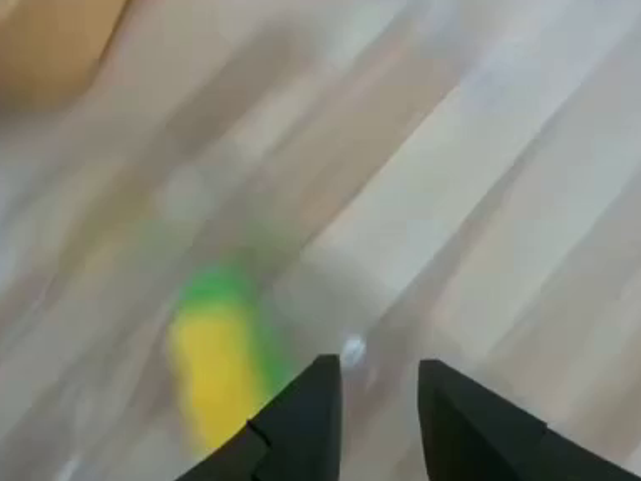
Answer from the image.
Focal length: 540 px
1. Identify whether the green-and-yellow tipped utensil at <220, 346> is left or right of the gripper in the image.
left
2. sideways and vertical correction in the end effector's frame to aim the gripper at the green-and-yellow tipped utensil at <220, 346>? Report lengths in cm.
left 6.4, down 6.2
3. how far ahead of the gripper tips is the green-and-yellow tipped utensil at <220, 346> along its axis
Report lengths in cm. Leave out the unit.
13.9
